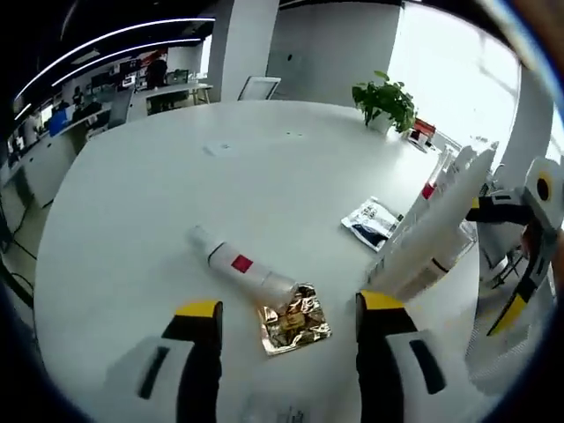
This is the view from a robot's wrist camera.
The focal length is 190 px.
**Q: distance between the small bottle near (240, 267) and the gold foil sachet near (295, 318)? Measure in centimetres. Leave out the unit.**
7.0

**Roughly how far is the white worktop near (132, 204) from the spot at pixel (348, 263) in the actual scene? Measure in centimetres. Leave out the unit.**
32.6

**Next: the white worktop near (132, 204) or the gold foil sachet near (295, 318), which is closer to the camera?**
gold foil sachet

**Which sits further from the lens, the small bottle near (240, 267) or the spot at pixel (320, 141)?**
spot at pixel (320, 141)

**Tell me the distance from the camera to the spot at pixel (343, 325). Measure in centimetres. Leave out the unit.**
15.0

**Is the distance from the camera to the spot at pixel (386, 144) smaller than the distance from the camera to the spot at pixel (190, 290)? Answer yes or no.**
No.

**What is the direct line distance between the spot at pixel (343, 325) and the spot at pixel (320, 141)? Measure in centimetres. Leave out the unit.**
47.5

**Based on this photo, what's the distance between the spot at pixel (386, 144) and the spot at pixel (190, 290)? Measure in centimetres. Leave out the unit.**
82.2

